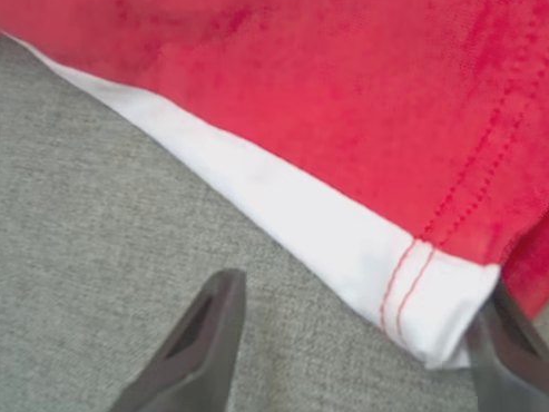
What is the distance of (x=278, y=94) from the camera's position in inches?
4.94

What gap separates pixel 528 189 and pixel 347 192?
3.5 centimetres

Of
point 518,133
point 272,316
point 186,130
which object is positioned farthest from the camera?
point 186,130

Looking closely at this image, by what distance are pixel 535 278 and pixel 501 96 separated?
3.4cm

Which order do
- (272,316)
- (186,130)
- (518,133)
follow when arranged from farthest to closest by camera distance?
(186,130) → (272,316) → (518,133)

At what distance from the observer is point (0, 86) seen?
0.596 feet

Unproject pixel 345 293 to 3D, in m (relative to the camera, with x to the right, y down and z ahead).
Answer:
(0.014, 0.017, 0.105)

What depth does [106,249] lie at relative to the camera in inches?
5.44

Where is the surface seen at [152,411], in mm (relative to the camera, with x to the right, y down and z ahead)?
(-17, 29, 77)

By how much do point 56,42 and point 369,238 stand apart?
3.78 inches

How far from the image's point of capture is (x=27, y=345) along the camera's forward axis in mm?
138

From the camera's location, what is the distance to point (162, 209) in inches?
5.44

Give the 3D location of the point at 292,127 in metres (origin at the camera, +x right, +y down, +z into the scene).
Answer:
(0.004, -0.017, 0.121)

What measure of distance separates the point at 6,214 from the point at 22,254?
1.4cm

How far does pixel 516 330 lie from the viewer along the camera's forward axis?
0.279 feet

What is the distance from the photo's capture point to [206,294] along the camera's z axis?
0.11 m

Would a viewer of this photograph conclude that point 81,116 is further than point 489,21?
Yes

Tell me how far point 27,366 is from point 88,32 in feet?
0.26

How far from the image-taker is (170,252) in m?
0.13

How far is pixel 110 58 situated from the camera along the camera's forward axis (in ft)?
0.48

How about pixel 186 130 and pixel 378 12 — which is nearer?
pixel 378 12

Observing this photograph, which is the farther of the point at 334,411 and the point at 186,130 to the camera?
the point at 186,130

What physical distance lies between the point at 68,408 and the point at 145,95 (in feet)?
0.25
